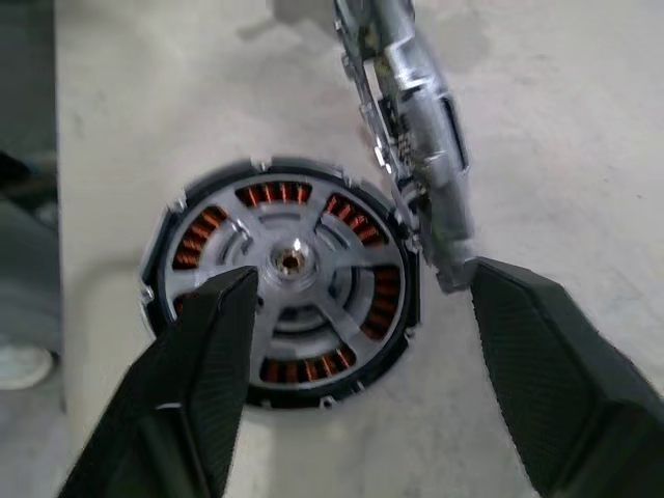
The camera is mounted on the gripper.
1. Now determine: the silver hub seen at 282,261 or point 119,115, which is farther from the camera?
point 119,115
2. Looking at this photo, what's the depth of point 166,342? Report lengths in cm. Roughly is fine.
7 cm
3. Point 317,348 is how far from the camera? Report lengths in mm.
133 mm
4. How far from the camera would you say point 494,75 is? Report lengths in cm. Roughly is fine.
24 cm
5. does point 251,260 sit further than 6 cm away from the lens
yep
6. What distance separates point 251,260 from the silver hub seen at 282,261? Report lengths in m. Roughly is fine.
0.01 m
